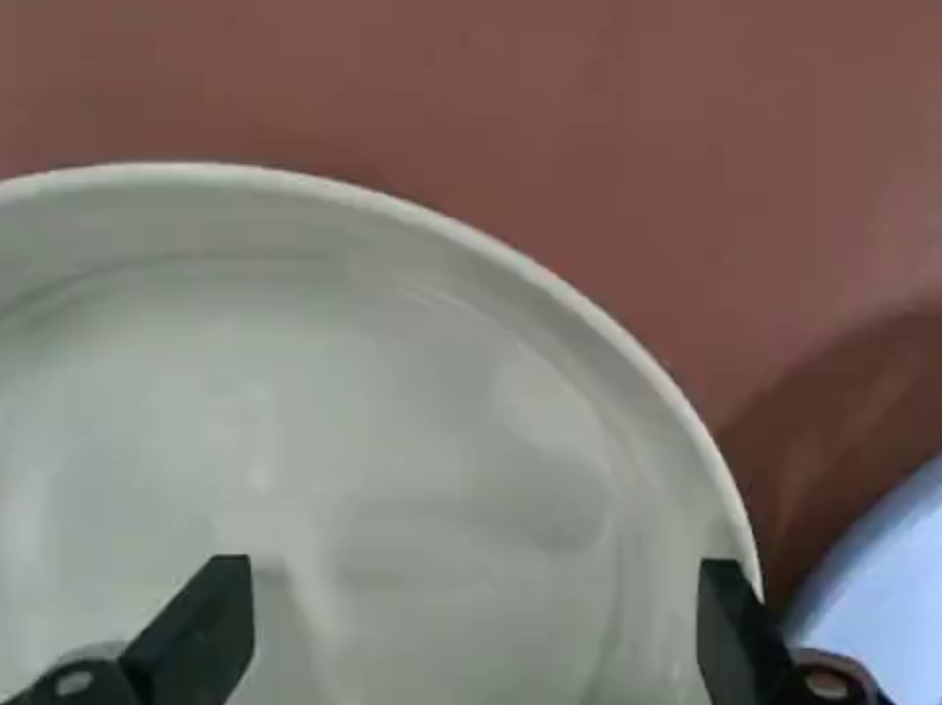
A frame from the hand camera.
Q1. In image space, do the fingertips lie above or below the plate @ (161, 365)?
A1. Below

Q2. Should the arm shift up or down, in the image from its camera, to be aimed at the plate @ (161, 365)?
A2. Up

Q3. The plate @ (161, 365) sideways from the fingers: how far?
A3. 5.8 cm left

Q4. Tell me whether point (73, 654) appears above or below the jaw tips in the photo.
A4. Below

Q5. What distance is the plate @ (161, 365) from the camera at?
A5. Roughly 14.0 cm

